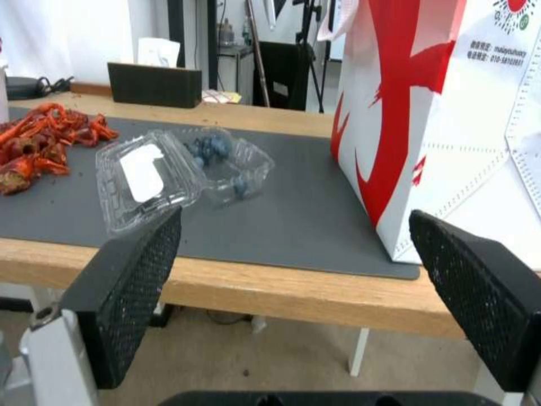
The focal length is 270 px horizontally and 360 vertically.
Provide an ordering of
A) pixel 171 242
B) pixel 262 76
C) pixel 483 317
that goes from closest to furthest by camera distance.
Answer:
pixel 483 317 → pixel 171 242 → pixel 262 76

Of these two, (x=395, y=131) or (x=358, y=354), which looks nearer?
(x=395, y=131)

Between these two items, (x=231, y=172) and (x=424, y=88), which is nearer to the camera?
(x=424, y=88)

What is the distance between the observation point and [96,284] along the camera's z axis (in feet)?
0.248

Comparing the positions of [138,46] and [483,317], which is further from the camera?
[138,46]

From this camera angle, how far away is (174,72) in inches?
28.64

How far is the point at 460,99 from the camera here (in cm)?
22.7

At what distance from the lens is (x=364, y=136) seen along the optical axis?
34.3 cm

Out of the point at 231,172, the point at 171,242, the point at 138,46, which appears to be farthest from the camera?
the point at 138,46

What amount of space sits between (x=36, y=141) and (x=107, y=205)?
17.5 centimetres

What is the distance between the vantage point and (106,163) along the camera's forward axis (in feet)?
1.288

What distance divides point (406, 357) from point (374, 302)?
1168 millimetres

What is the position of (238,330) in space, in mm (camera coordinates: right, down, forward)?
(-149, 421, 1210)

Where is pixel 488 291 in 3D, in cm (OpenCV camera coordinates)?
(6.2, 1.9, 7.7)

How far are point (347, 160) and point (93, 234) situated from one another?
0.335 m

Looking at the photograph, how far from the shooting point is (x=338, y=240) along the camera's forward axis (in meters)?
0.308

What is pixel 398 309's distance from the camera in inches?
8.99

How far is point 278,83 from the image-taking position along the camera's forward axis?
2677 mm

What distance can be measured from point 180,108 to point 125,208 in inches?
19.30

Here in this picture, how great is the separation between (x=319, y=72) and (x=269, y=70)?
49.9 cm

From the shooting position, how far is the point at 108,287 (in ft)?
0.245

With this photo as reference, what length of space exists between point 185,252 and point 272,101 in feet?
8.578

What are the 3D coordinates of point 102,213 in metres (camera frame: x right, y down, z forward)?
(-0.197, 0.008, 0.317)
